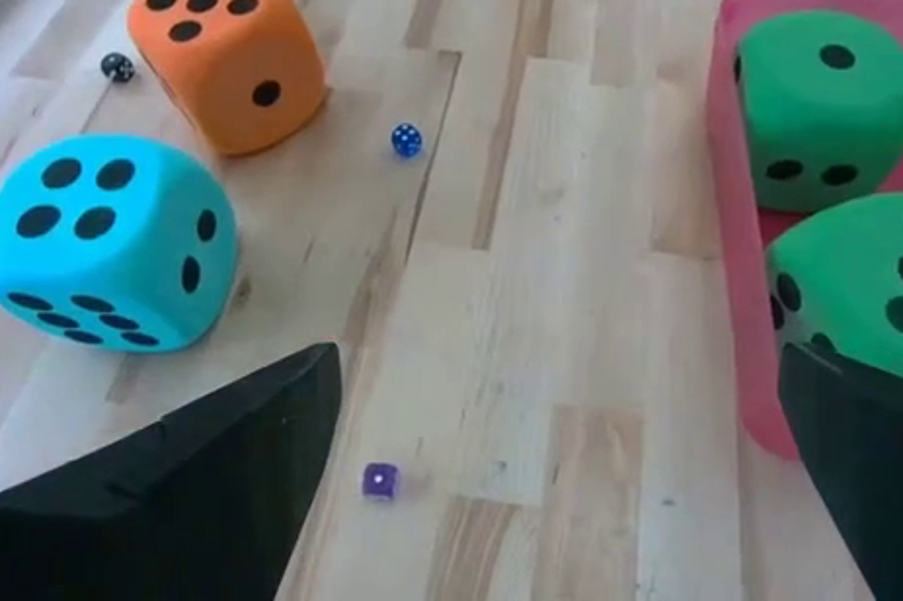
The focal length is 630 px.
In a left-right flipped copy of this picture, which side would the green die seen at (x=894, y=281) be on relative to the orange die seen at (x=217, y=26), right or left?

left

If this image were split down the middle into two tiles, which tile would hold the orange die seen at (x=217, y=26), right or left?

left

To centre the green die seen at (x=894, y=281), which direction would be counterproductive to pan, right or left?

left

